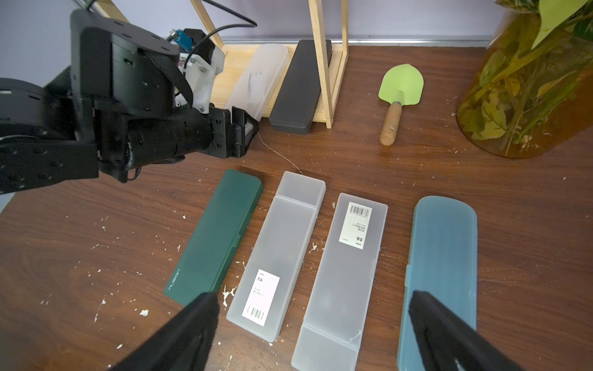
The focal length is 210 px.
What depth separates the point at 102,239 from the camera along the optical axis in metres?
0.392

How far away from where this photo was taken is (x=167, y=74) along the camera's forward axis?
19.6 centimetres

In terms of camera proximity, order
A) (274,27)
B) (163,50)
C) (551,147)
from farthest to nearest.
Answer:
1. (274,27)
2. (551,147)
3. (163,50)

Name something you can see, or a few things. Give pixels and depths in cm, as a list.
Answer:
- dark green case (215, 237): 32.7 cm

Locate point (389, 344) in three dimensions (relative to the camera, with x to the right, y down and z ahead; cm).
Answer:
(10.0, 17.7, 25.0)

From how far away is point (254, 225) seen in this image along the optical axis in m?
0.349

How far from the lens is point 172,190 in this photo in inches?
16.08

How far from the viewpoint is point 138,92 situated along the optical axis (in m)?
0.192

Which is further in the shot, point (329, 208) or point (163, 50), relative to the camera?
point (329, 208)

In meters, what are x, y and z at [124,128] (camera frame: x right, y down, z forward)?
(-0.176, -0.052, 0.201)

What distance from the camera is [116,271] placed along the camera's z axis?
1.177 ft

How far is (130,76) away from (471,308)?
415 mm

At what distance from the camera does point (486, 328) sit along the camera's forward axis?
9.44 inches

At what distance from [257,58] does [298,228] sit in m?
0.364

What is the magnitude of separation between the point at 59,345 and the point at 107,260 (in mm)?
121

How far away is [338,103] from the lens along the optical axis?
0.413 meters

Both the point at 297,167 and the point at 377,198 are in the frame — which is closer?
the point at 377,198

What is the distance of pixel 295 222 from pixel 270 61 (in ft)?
1.091
